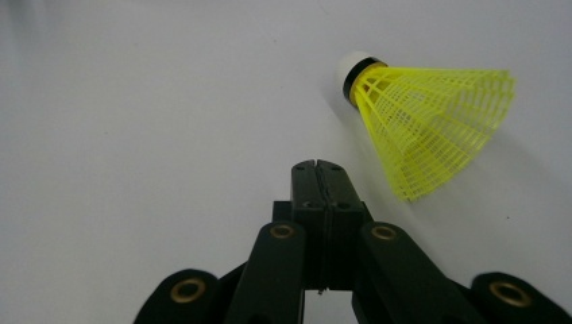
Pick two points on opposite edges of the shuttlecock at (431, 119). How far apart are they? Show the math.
Real size ≈ 6.0 cm
Endpoints: (429, 191), (433, 68)
Size in the image = √((433 - 429)² + (191 - 68)²) = 123 px
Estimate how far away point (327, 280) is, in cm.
7.4
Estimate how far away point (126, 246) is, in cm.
15.9
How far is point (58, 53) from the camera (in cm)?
22.7
